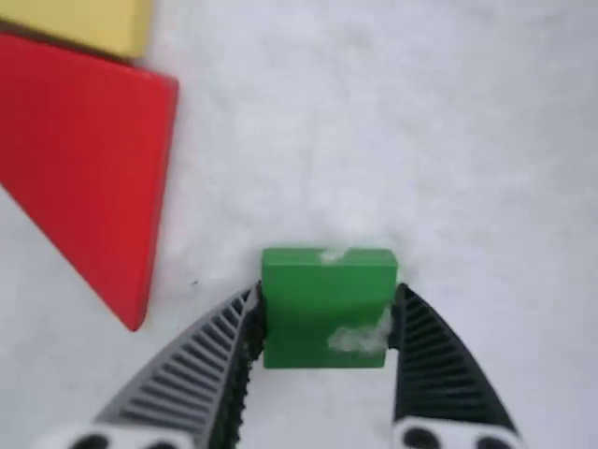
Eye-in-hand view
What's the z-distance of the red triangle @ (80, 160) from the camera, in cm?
~9.5 centimeters

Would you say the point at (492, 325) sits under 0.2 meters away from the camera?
yep

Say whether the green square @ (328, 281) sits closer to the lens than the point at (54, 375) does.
yep

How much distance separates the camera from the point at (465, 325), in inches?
~4.8 inches

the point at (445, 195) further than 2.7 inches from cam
yep

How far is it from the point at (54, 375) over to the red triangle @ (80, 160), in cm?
~8.1 centimeters

